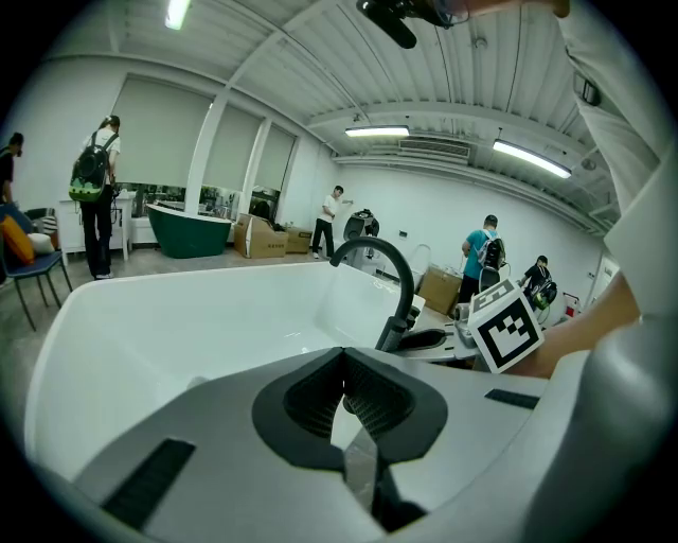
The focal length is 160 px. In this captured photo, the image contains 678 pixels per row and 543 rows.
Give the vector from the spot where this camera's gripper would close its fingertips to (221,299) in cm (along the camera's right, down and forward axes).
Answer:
(-49.9, 6.9, 45.8)

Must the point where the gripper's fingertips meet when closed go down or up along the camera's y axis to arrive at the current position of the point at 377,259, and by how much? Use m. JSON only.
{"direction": "up", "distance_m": 0.274}

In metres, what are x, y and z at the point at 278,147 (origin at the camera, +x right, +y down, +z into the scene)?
(-1.243, -2.434, 2.607)

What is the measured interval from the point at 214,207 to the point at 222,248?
901 millimetres

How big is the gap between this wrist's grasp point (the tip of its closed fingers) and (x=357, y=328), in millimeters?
992

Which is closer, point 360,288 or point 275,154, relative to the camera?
point 360,288

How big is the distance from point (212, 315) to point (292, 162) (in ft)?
11.095

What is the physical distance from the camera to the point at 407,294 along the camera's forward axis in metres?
0.237

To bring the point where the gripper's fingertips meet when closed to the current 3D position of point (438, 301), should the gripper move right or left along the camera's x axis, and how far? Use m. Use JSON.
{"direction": "right", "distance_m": 1.494}

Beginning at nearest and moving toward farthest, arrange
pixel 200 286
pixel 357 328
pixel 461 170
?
pixel 200 286 < pixel 357 328 < pixel 461 170

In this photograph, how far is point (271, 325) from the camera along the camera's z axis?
812 millimetres

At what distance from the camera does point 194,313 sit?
483 mm

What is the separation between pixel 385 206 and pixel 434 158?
1.390 metres

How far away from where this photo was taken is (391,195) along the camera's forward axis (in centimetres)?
321.8

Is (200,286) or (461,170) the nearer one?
(200,286)

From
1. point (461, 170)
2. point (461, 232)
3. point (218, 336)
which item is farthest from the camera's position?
point (461, 232)

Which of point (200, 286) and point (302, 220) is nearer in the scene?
point (200, 286)

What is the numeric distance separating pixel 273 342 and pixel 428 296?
228.2 centimetres

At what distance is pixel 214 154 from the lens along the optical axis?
1.832 metres

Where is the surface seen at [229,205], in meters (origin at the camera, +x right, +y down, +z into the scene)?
(-2.047, -1.197, 2.479)

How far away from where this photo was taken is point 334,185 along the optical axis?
397.9 cm

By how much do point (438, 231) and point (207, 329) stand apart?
11.485 ft

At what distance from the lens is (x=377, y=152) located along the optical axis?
2.962 metres

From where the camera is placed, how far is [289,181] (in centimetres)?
301.1

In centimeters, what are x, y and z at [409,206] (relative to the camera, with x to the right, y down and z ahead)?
(142.9, -132.8, 304.3)

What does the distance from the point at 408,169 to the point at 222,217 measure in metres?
3.818

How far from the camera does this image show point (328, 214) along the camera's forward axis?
3.262 metres
